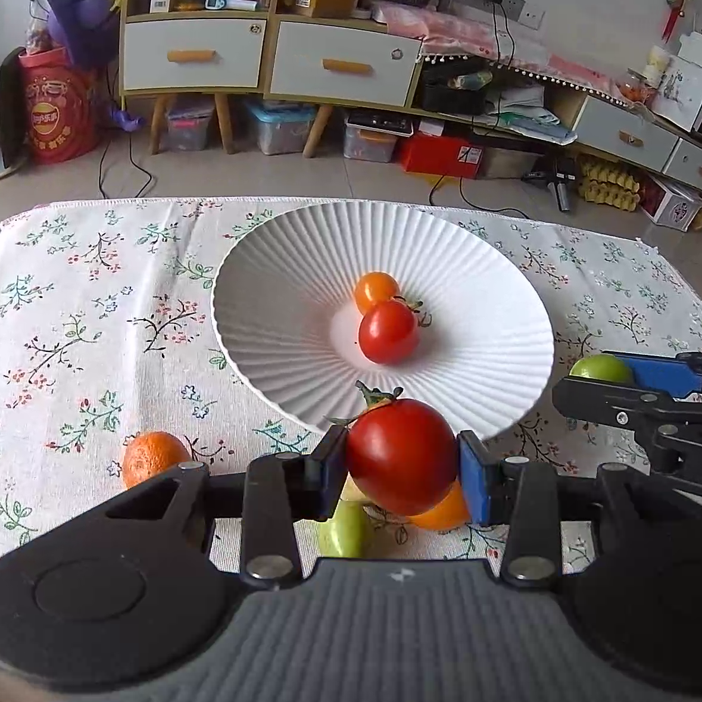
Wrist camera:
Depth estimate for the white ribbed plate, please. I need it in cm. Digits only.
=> 26.3
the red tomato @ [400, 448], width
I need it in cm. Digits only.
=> 3.4
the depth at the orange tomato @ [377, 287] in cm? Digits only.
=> 28.1
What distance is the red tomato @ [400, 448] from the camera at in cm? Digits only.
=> 13.1
